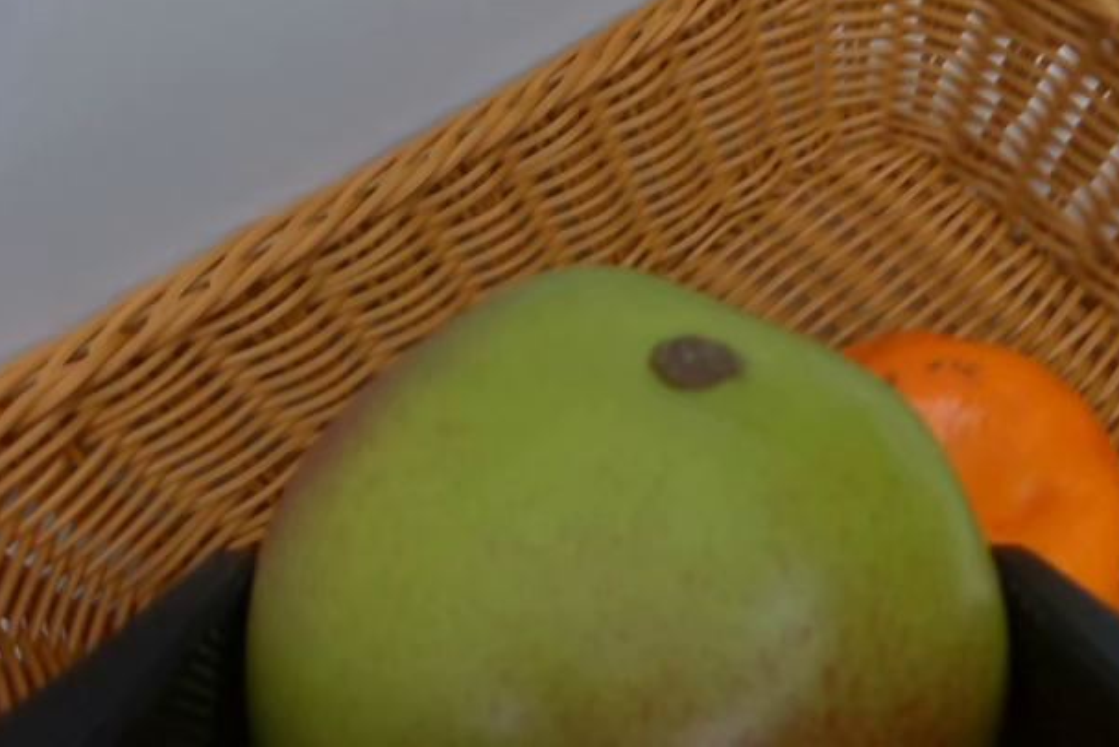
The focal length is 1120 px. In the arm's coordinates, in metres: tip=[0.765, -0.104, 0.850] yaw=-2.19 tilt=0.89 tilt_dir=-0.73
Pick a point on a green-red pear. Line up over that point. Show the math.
Green-red pear: pixel (625, 546)
Spot straight below the gripper: (622, 584)
Gap right in the picture ~ -0.006 m
Gap up in the picture ~ -0.007 m (measured in the arm's xy plane; from this camera angle, the point appears above the landing spot)
Picture right, in the arm's axes = (cos(yaw), sin(yaw)) = (cos(-2.19), sin(-2.19)) = (-0.580, -0.814)
Picture up, in the arm's axes = (-sin(yaw), cos(yaw)) = (0.814, -0.580)
Move = gap right * picture right + gap up * picture up = -0.006 * (-0.580, -0.814) + (-0.007) * (0.814, -0.580) = (-0.002, 0.009) m
Target = tip + move = (0.765, -0.104) + (-0.002, 0.009) = (0.763, -0.095) m
Distance to move = sqrt((-0.002)**2 + 0.009**2) = 0.009 m
Lined up to begin with (within 0.02 m)? 0.009 < 0.02, so yes
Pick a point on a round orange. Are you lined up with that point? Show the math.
Round orange: pixel (1012, 443)
Spot straight below the gripper: (622, 584)
Gap right in the picture ~ 0.078 m
Gap up in the picture ~ 0.040 m
Picture right, in the arm's axes = (cos(yaw), sin(yaw)) = (cos(-2.19), sin(-2.19)) = (-0.580, -0.814)
Picture up, in the arm's axes = (-sin(yaw), cos(yaw)) = (0.814, -0.580)
Move = gap right * picture right + gap up * picture up = 0.078 * (-0.580, -0.814) + 0.040 * (0.814, -0.580) = (-0.013, -0.087) m
Target = tip + move = (0.765, -0.104) + (-0.013, -0.087) = (0.752, -0.191) m
Distance to move = sqrt((-0.013)**2 + (-0.087)**2) = 0.088 m
Lined up (within 0.02 m)? 0.088 >= 0.02, so no
